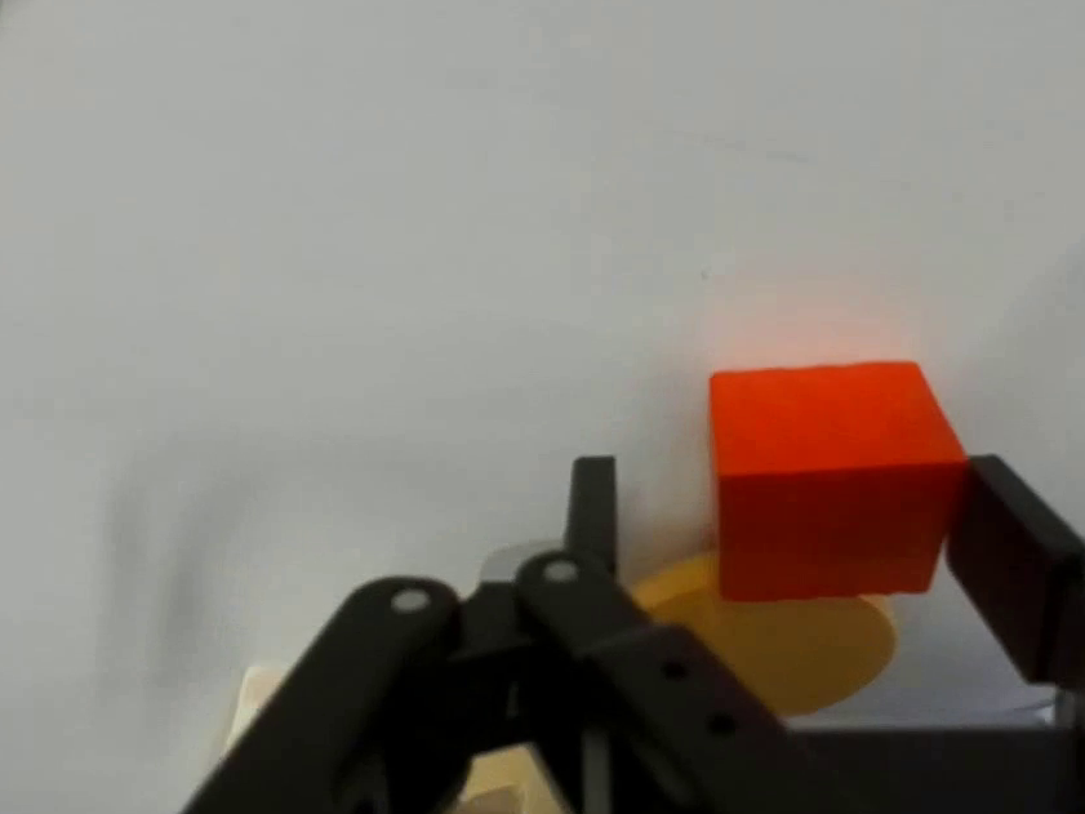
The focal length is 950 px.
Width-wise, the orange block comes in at 1.6 inches.
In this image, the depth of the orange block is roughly 6.1 inches.
